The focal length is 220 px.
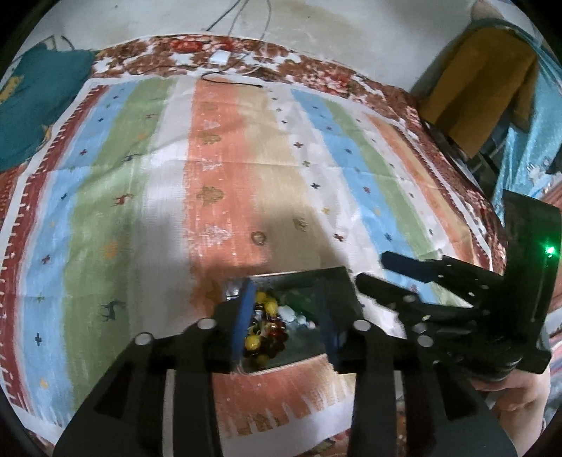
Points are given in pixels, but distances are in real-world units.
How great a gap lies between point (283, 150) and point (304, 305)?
312 millimetres

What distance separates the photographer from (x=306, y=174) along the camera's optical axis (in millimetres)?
409

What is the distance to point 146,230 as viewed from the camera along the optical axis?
245 millimetres

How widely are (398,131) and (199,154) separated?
0.907 meters

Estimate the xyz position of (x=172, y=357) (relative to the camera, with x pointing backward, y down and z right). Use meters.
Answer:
(-0.063, 0.047, -0.042)

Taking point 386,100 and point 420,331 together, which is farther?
point 386,100

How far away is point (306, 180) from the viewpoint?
1.318 ft

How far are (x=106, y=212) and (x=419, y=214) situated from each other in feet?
2.226

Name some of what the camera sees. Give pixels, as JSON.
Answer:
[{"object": "beaded bracelet", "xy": [265, 332]}]

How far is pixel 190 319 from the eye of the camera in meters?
0.212

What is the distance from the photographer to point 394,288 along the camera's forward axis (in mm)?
135

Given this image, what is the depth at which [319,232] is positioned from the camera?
13.55 inches

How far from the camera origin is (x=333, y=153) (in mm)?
476

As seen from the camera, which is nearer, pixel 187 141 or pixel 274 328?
pixel 274 328

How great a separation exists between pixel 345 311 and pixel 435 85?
1523mm

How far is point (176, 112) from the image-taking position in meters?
0.387

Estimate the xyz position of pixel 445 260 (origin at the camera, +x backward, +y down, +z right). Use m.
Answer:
(-0.164, 0.027, 0.155)

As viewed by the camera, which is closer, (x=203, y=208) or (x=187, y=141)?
(x=203, y=208)
